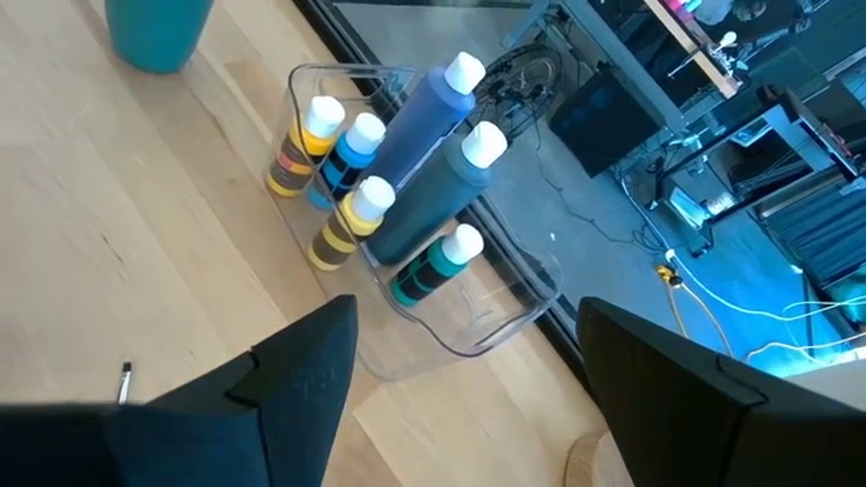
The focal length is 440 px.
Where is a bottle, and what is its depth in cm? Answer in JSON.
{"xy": [452, 180], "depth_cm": 33.2}
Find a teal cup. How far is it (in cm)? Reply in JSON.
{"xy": [154, 26], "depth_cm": 34.2}
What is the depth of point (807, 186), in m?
2.789
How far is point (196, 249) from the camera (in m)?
0.328
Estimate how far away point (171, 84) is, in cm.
38.6
